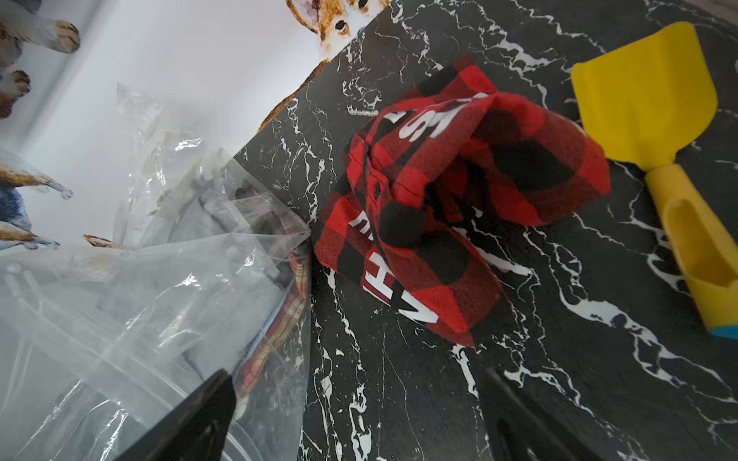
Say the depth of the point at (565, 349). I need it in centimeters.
19.1 cm
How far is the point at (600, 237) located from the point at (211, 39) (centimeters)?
54.7 cm
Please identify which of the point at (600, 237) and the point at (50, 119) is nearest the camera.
The point at (600, 237)
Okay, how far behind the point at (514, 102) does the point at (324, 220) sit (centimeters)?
17.2 cm
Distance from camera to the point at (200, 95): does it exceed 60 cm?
No
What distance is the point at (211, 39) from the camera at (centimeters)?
40.1 cm
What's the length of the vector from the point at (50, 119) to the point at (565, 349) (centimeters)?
74.8 cm
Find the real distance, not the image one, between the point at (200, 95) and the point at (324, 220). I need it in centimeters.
36.4 cm
